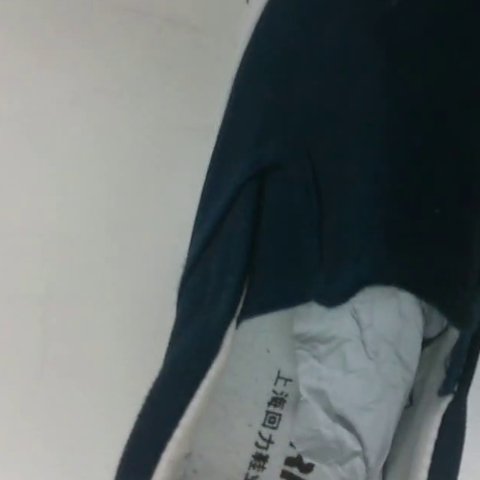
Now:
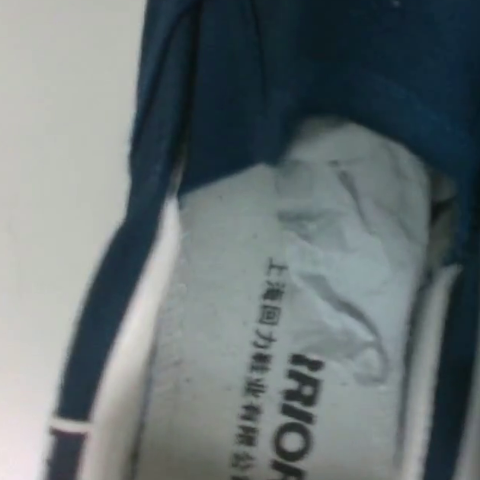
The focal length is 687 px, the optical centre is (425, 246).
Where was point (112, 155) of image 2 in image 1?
[142, 266]
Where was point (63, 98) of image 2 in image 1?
[109, 213]
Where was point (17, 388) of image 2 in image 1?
[15, 466]
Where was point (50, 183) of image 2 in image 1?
[83, 283]
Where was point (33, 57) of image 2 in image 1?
[88, 176]
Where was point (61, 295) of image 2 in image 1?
[73, 383]
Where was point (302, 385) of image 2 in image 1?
out of view
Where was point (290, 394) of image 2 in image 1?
out of view
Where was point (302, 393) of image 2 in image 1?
out of view
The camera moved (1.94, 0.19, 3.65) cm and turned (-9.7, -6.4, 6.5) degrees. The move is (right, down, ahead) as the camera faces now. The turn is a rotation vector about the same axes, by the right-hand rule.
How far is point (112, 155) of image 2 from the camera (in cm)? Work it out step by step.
Same point in image 1: (142, 266)
Lens distortion: small
Corrected for the turn = (142, 266) rotated by (9.7, 6.4, -6.5) degrees = (224, 177)
Shift in x = 224 - 112 = 112 px
Pixels from centre = 224 - 425 = -201 px
Depth = (focal length * move right - pixels from centre * move ahead) / shift = (687 * 1.94 - (-201) * 3.65) / 112 = (1332.78 - (-733.65)) / 112 = 2066.43 / 112 = 18.5 cm
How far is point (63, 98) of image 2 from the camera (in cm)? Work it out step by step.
Same point in image 1: (109, 213)
Lens distortion: small
Corrected for the turn = (109, 213) rotated by (9.7, 6.4, -6.5) degrees = (185, 130)
Shift in x = 185 - 63 = 122 px
Pixels from centre = 185 - 425 = -240 px
Depth = (focal length * move right - pixels from centre * move ahead) / shift = (687 * 1.94 - (-240) * 3.65) / 122 = (1332.78 - (-876)) / 122 = 2208.78 / 122 = 18.1 cm
